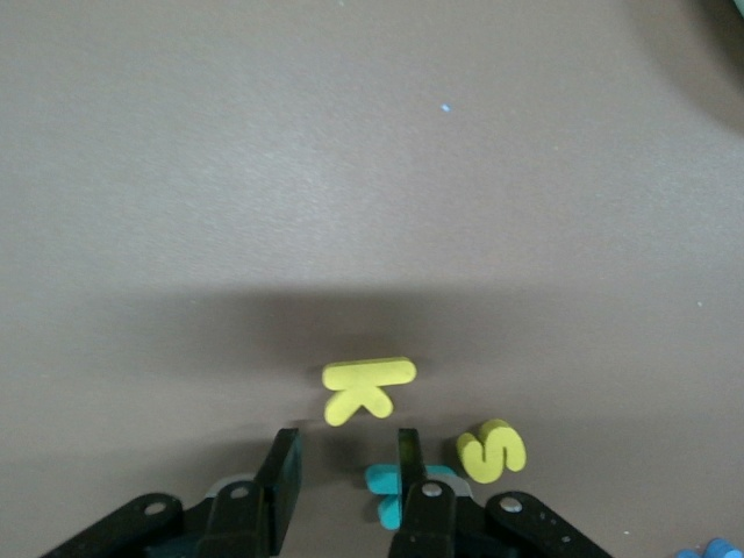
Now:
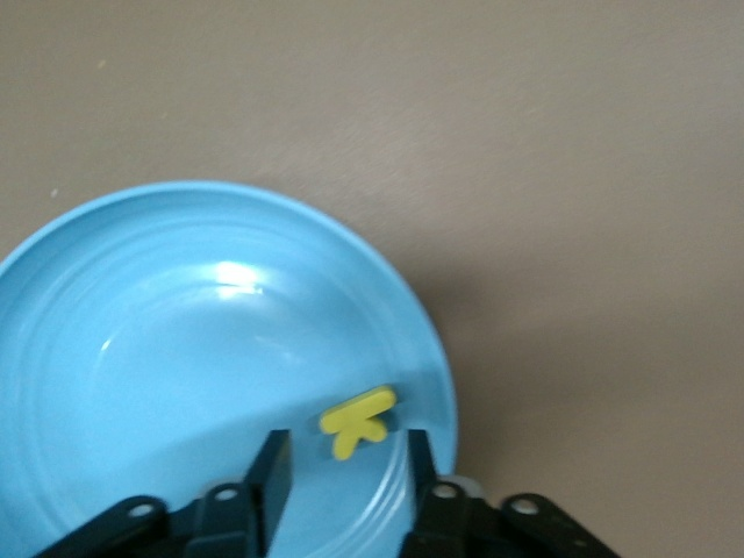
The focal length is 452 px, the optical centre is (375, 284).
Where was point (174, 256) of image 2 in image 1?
out of view
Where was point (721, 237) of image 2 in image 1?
[125, 408]
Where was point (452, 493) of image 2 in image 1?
on the gripper
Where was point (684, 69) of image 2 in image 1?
[112, 196]
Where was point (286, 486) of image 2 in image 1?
on the gripper
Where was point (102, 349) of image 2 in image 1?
out of view
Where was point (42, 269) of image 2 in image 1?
out of view
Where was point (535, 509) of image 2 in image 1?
on the gripper
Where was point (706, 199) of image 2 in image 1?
[113, 357]
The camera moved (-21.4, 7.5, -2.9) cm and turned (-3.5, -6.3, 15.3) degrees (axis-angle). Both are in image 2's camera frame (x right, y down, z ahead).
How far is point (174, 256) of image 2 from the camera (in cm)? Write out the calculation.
Same point in image 1: out of view, so can't triangulate
Depth ≈ 18.4 cm
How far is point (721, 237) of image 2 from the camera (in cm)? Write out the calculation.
Same point in image 1: (125, 408)
Lens distortion: small
Without the rotation = (125, 408) rotated by (3.5, 6.3, -15.3) degrees = (224, 425)
Disparity in x = 224 − 721 = -497 px
Pixels from centre = 224 − 375 = -151 px
Depth = (focal length × move right − pixels from centre × move ahead) ÷ disparity = (452 × (-21.4) − (-151) × (-2.9)) ÷ (-497) = (-9672.8 − 437.9) ÷ (-497) = -10110.7 ÷ (-497) = 20.3 cm
